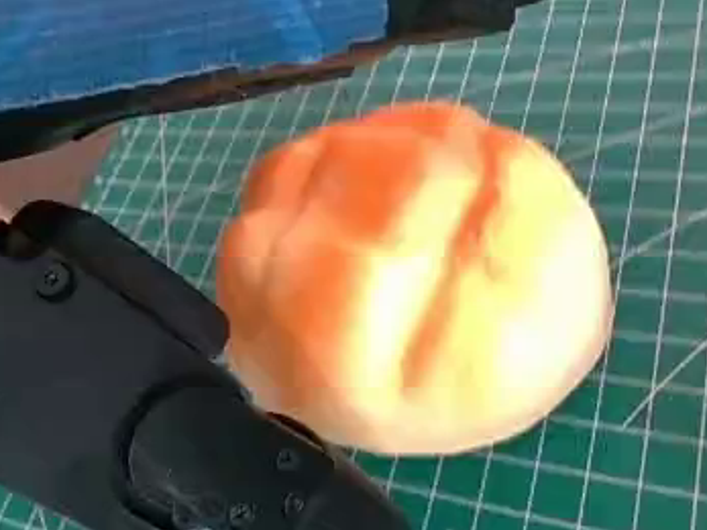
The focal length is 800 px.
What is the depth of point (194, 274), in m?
0.217
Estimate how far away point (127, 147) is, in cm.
25.8
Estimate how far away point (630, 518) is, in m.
0.145
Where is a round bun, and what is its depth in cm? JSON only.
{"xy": [412, 268], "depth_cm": 13.8}
